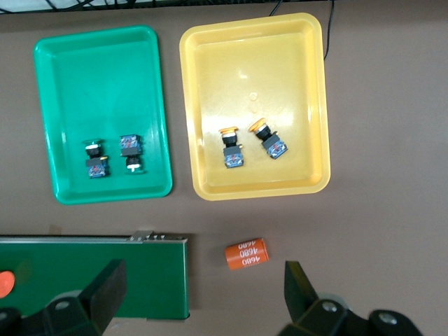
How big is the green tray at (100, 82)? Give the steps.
Actual span ≈ 33.6 cm
Edges: (93, 32), (114, 200)
Span in pixels = √((114 - 93)² + (200 - 32)²) = 169 px
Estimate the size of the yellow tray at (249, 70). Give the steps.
Actual span ≈ 33.2 cm
Edges: (249, 20), (262, 196)
Span in pixels = √((262 - 249)² + (196 - 20)²) = 176 px
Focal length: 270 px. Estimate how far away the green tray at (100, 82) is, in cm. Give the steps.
Depth = focal length × actual span / span in pixels = 270 × 33.6 / 169 = 53.7 cm
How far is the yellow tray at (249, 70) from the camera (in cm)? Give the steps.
Depth = focal length × actual span / span in pixels = 270 × 33.2 / 176 = 50.9 cm
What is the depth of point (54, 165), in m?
0.555
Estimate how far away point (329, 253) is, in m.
0.552
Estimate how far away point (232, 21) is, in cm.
52.6
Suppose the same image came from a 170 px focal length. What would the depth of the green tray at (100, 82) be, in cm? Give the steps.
Depth = focal length × actual span / span in pixels = 170 × 33.6 / 169 = 33.8 cm
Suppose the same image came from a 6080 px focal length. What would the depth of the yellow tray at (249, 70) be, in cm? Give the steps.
Depth = focal length × actual span / span in pixels = 6080 × 33.2 / 176 = 1146.9 cm
